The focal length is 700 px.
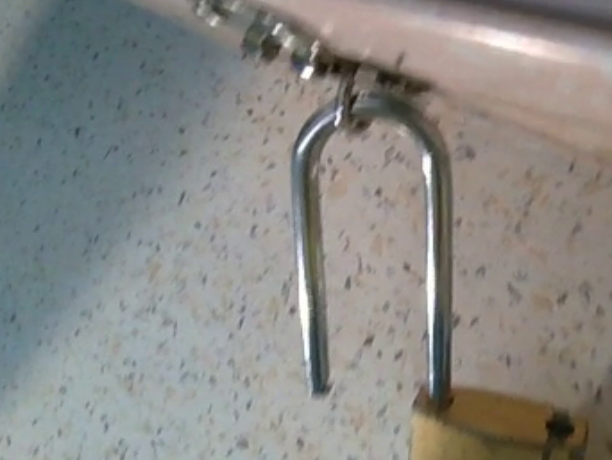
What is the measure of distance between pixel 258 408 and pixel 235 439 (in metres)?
0.012

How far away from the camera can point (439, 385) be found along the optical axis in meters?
0.119

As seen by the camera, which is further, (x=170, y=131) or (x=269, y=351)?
(x=170, y=131)

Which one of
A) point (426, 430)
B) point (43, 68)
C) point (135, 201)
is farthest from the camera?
point (43, 68)

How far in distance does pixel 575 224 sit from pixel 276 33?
78mm

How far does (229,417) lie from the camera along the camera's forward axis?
19.0 cm

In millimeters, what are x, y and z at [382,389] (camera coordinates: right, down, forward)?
(17, 36, 157)

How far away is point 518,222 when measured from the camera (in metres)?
0.140

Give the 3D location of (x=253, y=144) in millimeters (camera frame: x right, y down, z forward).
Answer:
(-14, -24, 202)

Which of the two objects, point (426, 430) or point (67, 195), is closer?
point (426, 430)

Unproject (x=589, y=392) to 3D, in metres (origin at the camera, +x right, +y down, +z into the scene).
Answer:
(0.053, 0.030, 0.124)

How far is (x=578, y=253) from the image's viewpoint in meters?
0.130

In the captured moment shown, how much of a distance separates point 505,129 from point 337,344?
64 millimetres

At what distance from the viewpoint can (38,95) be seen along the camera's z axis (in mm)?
297

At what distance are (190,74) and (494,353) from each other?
138 millimetres

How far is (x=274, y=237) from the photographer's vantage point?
19.0cm

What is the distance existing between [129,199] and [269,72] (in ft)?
0.227

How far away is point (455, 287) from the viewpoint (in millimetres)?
148

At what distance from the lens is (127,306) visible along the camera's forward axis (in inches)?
9.07

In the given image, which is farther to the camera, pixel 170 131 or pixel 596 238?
pixel 170 131

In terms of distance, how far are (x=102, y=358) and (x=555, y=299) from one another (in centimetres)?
15.6

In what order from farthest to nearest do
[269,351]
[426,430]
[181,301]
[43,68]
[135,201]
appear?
[43,68] > [135,201] > [181,301] > [269,351] > [426,430]

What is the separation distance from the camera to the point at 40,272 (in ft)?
0.892
